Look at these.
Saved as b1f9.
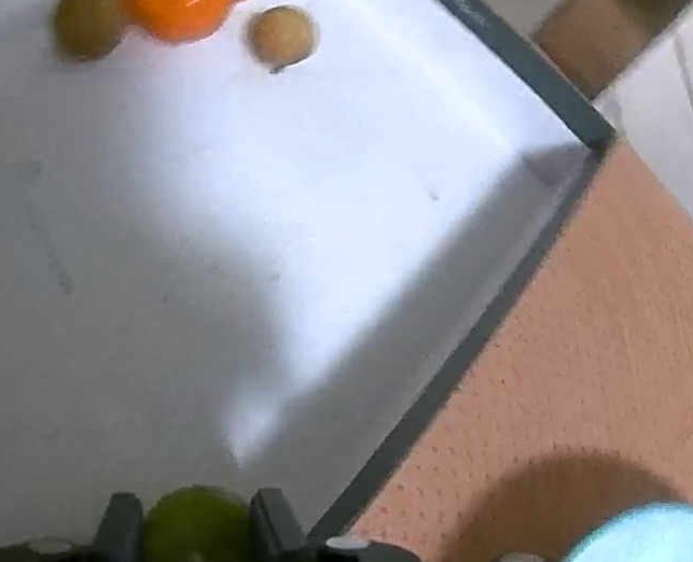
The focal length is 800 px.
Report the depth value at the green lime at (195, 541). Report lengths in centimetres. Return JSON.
{"value_cm": 13.8}
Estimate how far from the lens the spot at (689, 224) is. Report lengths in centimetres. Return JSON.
{"value_cm": 41.8}
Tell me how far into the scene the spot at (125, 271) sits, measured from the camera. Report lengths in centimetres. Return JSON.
{"value_cm": 21.6}
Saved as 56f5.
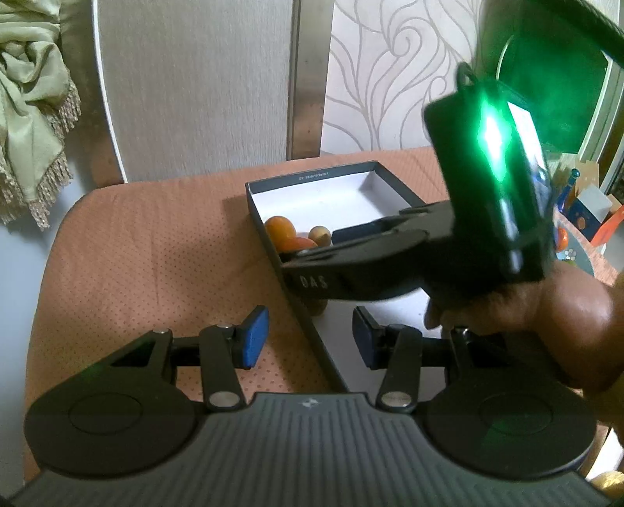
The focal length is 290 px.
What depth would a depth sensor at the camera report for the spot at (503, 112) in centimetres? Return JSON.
{"value_cm": 7.7}
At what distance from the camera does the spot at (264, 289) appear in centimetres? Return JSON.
{"value_cm": 25.6}
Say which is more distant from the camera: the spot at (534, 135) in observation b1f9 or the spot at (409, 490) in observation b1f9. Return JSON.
{"value": "spot at (534, 135) in observation b1f9"}
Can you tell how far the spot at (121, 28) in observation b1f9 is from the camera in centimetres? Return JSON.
{"value_cm": 24.3}
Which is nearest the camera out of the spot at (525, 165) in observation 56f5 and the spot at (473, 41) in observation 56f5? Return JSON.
{"value": "spot at (525, 165) in observation 56f5"}
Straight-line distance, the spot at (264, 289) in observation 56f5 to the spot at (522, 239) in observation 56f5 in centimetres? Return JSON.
{"value_cm": 21.2}
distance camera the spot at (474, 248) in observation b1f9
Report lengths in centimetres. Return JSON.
{"value_cm": 29.9}
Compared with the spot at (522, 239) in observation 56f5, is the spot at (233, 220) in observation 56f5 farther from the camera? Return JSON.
{"value": true}
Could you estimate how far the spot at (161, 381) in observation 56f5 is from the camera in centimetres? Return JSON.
{"value_cm": 6.2}
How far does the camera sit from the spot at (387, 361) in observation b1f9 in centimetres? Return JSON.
{"value_cm": 24.7}
